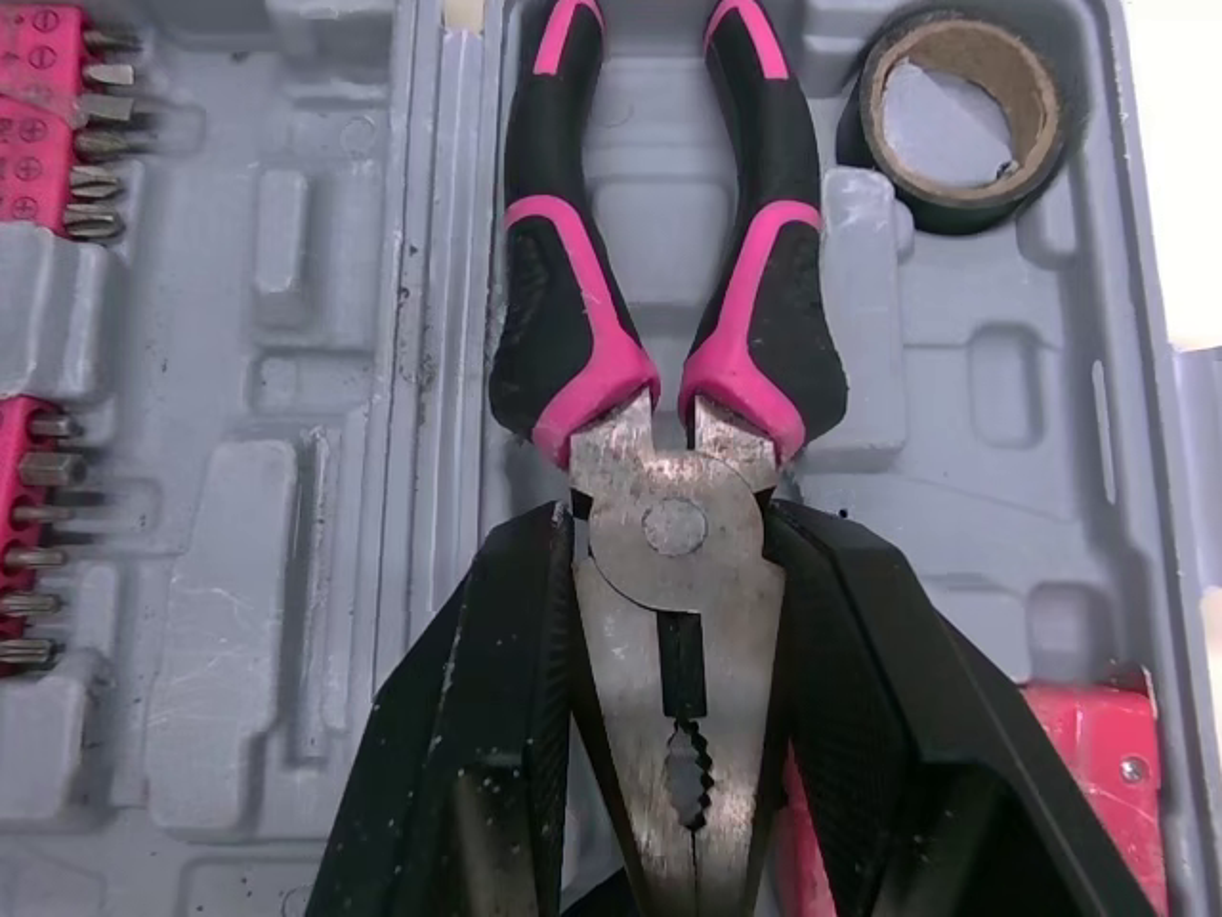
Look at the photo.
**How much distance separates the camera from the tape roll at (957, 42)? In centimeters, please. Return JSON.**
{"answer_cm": 14.0}

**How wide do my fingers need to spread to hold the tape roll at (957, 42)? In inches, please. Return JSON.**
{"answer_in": 1.6}

